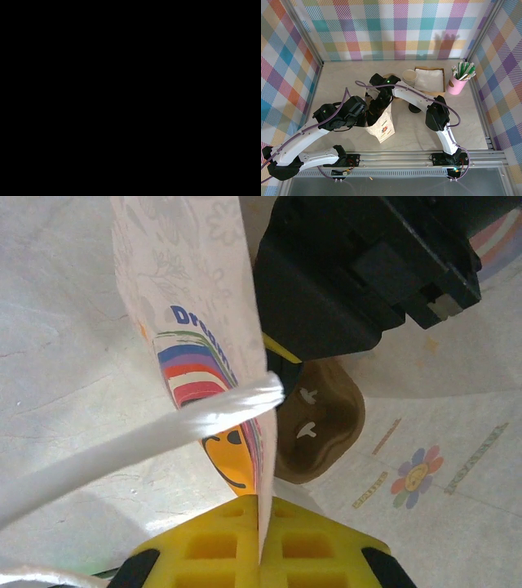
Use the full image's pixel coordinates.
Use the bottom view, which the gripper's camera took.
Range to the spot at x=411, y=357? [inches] roughly 13.6 in
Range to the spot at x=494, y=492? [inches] roughly 13.9 in
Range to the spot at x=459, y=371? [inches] roughly 13.9 in
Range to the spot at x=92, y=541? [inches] roughly 11.5 in
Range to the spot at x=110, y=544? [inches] roughly 11.6 in
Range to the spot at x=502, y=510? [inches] roughly 14.0 in
